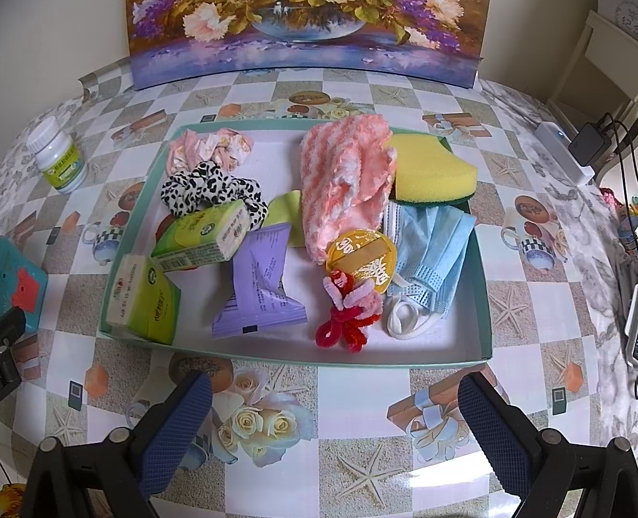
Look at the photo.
How far is the purple sachet located at (260, 284) from where the picture was taken, in cm?

The purple sachet located at (260, 284) has a depth from the camera of 18.3 cm.

What distance is the point at (149, 309) from the camera at, in cm?

The point at (149, 309) appears at a camera distance of 16.6 cm.

Tell me whether the point at (302, 220) is closer to the camera than the point at (406, 418). Answer yes or no.

No.

